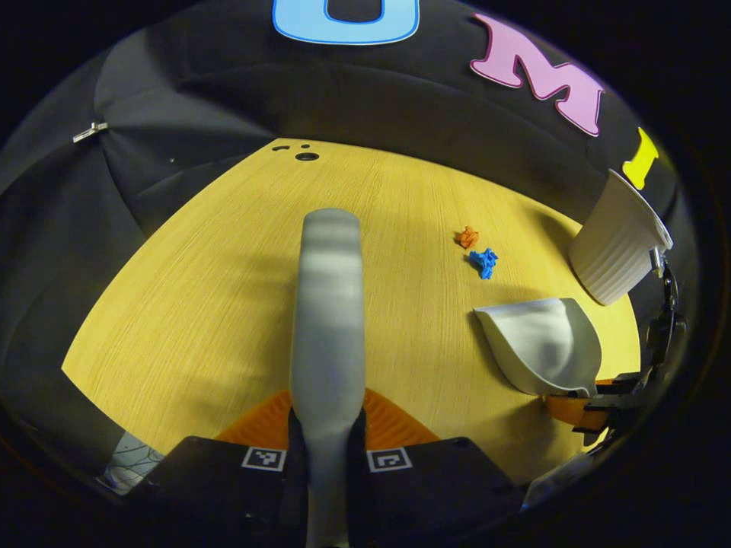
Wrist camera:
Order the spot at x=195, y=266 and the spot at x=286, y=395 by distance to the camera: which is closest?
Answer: The nearer one is the spot at x=286, y=395.
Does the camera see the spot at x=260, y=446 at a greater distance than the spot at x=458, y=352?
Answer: No.
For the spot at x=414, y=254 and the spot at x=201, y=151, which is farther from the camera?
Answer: The more distant is the spot at x=201, y=151.
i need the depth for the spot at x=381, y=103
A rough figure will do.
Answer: Estimated at 0.44 metres.
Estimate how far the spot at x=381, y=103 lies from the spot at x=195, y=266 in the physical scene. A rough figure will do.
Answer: 0.55 metres
